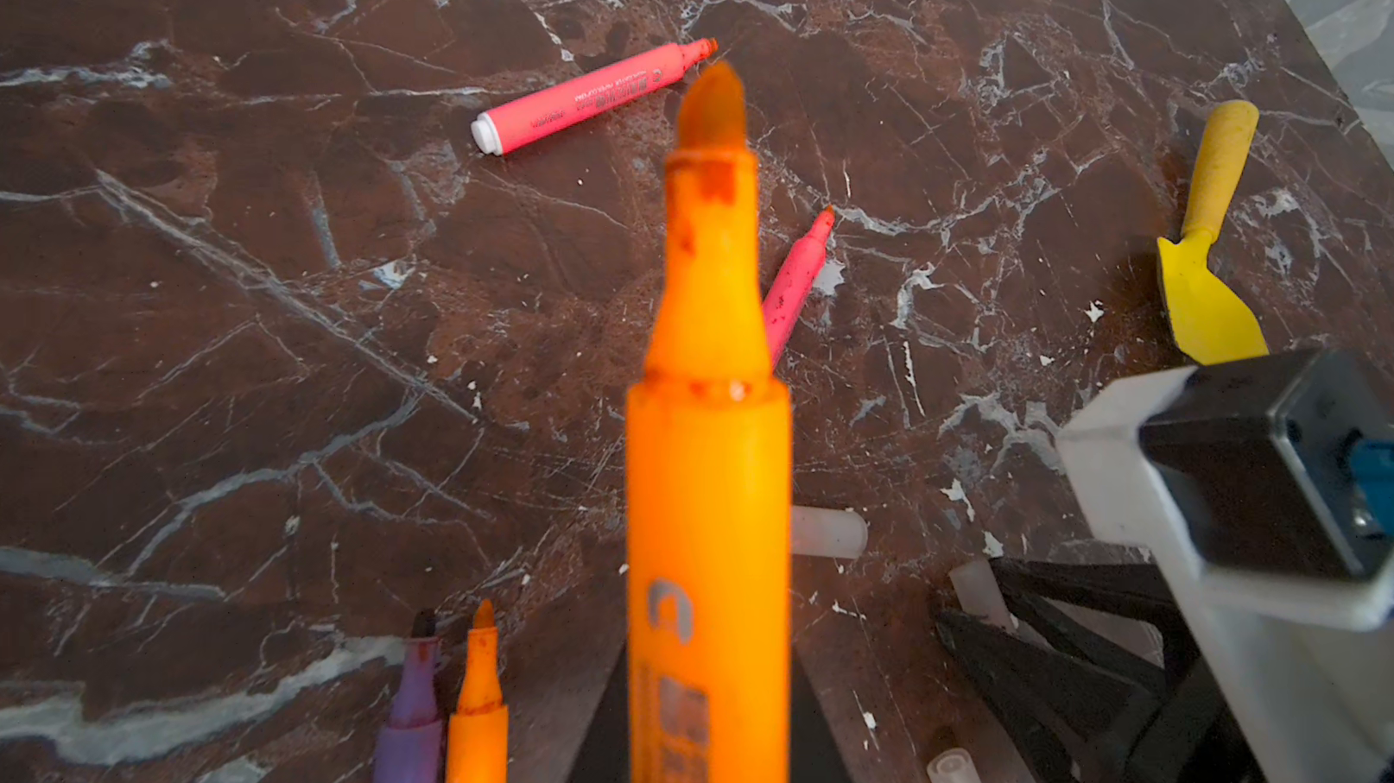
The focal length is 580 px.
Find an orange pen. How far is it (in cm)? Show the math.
Position in the image: (706, 401)
Endpoints: (627, 451), (790, 451)
Apparent span = 790 - 627 = 163 px
Actual span ~ 1.4 cm
Depth = focal length * actual span / apparent span = 580 * 1.4 / 163 = 5.0 cm
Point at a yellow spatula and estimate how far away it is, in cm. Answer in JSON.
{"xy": [1213, 323], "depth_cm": 31.7}
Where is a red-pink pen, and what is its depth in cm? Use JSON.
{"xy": [781, 308], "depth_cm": 23.0}
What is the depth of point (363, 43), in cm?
23.1
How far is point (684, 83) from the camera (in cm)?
27.6
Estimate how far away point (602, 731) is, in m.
0.060
